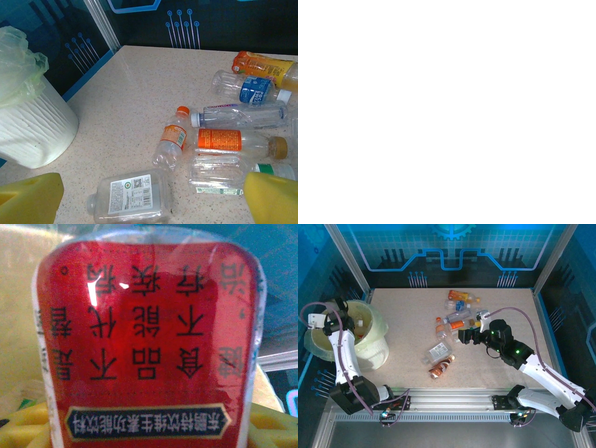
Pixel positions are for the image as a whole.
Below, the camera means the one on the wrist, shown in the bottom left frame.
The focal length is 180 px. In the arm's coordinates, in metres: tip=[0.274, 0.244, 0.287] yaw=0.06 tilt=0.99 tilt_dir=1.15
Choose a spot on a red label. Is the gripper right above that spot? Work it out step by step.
Red label: pixel (149, 331)
Going straight down, the gripper lands at: (151, 402)
Offset right in the picture ≈ -0.030 m
Offset up in the picture ≈ 0.018 m
Picture right, in the arm's axes = (cos(yaw), sin(yaw)) = (cos(0.06), sin(0.06)) = (0.998, 0.060)
Picture up, in the arm's axes = (-sin(yaw), cos(yaw)) = (-0.060, 0.998)
Move = offset right × picture right + offset up × picture up = -0.030 × (0.998, 0.060) + 0.018 × (-0.060, 0.998) = (-0.031, 0.016) m
New position = tip + move = (0.274, 0.244) + (-0.031, 0.016) = (0.243, 0.260) m
Length of the move = √((-0.031)² + 0.016²) = 0.035 m
Lined up (within 0.02 m)? 0.035 ≥ 0.02, so no
